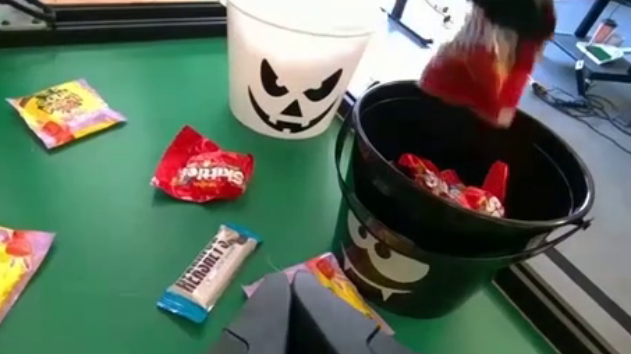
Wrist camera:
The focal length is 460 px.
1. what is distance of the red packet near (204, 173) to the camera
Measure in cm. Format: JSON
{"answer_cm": 38}
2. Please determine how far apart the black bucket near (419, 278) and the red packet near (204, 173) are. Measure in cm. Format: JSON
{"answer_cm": 19}
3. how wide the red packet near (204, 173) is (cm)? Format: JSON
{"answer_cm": 8}
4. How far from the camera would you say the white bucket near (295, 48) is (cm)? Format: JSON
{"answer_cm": 38}
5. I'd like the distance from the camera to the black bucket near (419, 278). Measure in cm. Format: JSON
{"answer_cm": 28}
